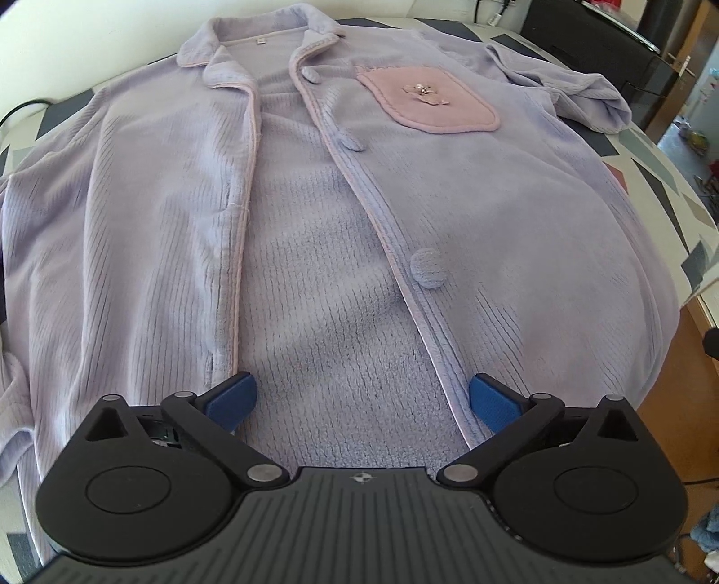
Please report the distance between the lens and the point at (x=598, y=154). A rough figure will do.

279mm

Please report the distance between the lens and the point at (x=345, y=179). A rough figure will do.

202mm

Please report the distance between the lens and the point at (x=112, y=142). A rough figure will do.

186mm

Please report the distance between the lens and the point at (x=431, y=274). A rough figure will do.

156mm

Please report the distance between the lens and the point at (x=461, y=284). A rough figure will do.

164mm

